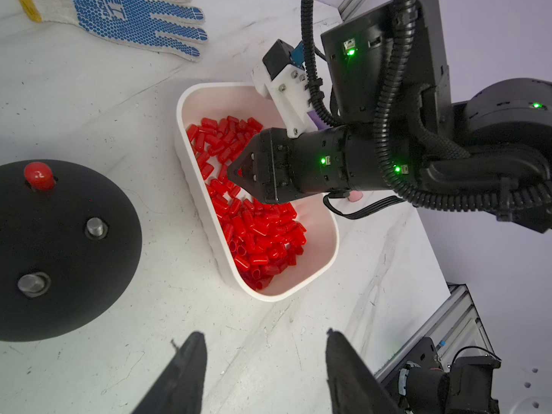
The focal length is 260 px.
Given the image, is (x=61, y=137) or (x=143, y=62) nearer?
(x=61, y=137)

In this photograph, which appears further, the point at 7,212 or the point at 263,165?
the point at 263,165

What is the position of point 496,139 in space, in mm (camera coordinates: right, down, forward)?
(123, -36, 145)

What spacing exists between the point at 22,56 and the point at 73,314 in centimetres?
27.1

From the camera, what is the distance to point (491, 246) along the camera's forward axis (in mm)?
566

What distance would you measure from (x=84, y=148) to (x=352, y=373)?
316 mm

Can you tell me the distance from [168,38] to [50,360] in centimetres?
37.1

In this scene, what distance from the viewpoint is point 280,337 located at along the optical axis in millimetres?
333

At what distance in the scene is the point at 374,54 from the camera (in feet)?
0.522

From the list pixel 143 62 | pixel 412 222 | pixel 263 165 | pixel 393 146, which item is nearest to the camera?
pixel 393 146

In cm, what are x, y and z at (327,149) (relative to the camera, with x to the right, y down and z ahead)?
(4.4, -4.6, 22.0)

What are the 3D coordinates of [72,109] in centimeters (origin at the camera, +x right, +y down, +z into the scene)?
(-22.1, -10.0, 27.2)

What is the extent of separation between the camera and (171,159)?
1.041ft

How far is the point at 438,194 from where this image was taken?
0.164m

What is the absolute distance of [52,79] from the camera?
26.9 centimetres

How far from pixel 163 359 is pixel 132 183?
177mm

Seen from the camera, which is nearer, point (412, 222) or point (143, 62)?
point (143, 62)

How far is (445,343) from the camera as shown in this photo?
0.519 metres

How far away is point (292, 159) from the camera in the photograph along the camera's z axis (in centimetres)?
24.2

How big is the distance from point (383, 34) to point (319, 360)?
14.00 inches

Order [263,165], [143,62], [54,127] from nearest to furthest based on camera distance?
[263,165], [54,127], [143,62]

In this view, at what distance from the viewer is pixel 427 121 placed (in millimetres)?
164

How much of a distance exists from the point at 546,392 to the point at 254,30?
1.972 ft
